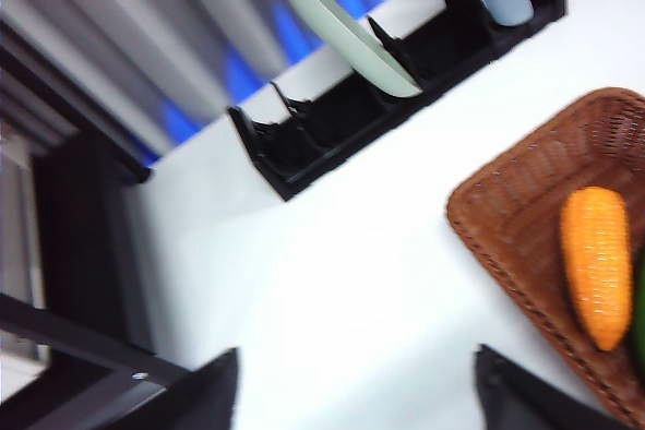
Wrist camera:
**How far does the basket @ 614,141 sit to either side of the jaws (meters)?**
Right: 0.241 m.

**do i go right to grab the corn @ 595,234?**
Yes.

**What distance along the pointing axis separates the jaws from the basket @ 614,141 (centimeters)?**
36.3 cm.

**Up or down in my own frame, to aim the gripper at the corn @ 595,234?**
Down.

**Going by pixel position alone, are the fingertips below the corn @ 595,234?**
Yes.

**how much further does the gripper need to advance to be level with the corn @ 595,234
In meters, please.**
0.263 m.

